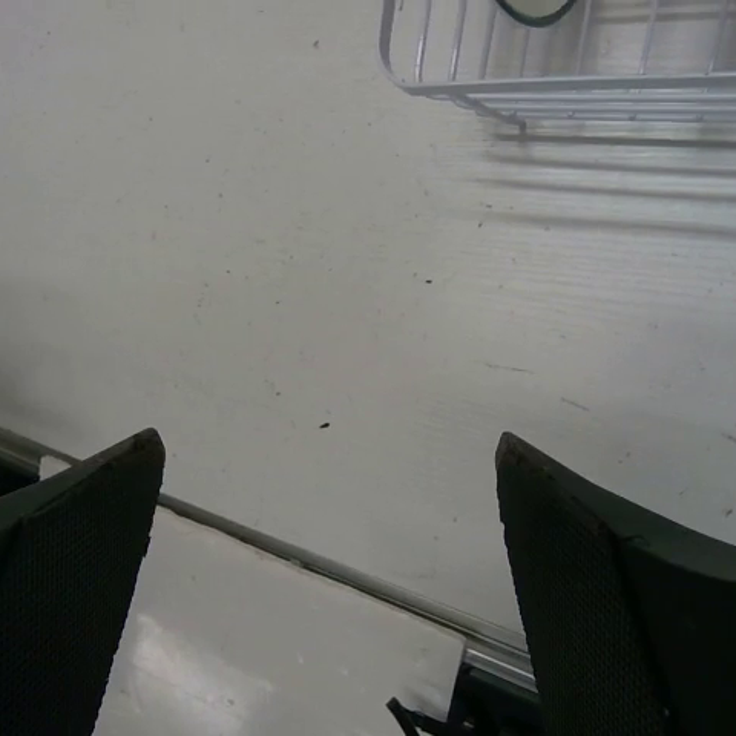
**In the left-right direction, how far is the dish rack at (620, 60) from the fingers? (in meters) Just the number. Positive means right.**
+0.145

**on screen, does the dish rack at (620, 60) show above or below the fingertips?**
above

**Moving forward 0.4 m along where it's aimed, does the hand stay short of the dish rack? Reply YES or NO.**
NO

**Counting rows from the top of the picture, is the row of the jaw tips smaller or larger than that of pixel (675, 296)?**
larger

